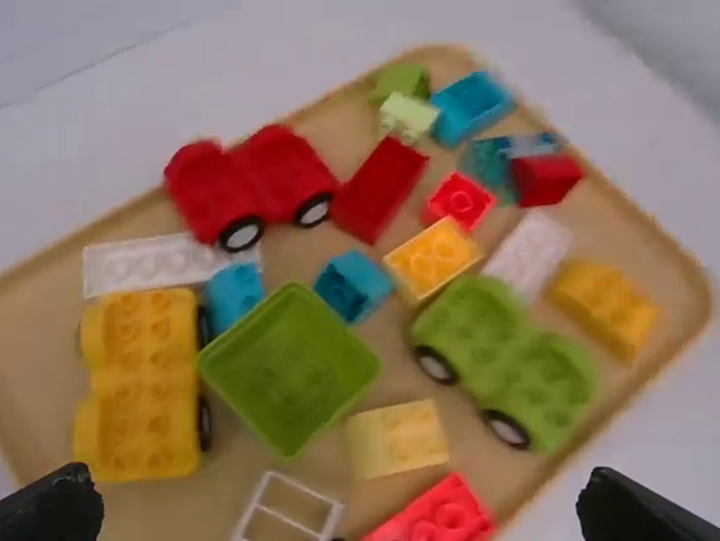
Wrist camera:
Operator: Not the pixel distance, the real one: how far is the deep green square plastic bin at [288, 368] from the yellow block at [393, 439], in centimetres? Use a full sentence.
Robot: A straight line from the deep green square plastic bin at [288, 368] to the yellow block at [393, 439] would be 6.2 cm long.
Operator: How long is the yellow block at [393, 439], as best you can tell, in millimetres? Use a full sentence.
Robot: Taking its longest dimension, the yellow block at [393, 439] measures about 48 mm.
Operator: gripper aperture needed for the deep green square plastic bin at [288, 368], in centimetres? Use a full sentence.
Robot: Edge to edge, the deep green square plastic bin at [288, 368] spans 6.4 cm.
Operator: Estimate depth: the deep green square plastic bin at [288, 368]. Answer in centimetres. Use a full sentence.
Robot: The estimated depth of the deep green square plastic bin at [288, 368] from the camera is 24.7 cm.
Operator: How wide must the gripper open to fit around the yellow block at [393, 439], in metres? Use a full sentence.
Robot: To grasp the yellow block at [393, 439], the gripper must open about 0.031 m.
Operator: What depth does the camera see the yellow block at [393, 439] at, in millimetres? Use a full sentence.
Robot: Looking through the camera, the yellow block at [393, 439] is about 246 mm away.
